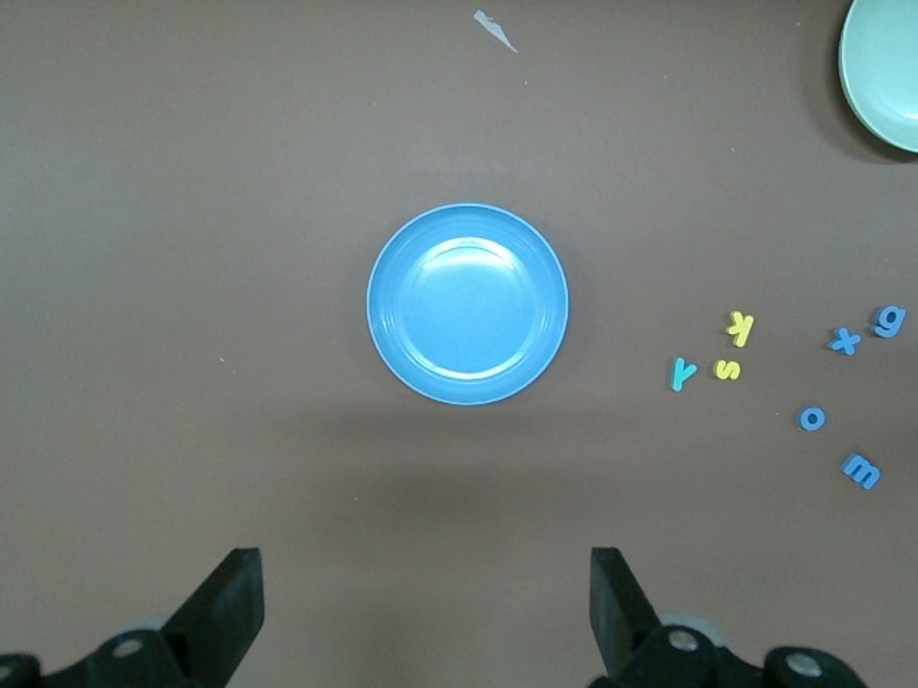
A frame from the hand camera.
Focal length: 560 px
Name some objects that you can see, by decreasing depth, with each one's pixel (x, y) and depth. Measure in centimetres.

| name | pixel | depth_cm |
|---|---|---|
| blue letter | [857, 467] | 58.6 |
| blue letter | [812, 419] | 58.2 |
| yellow letter | [725, 370] | 57.5 |
| blue letter | [682, 371] | 57.4 |
| blue letter | [890, 320] | 57.1 |
| blue letter | [845, 343] | 56.9 |
| yellow letter | [742, 324] | 56.8 |
| blue plate | [468, 303] | 56.1 |

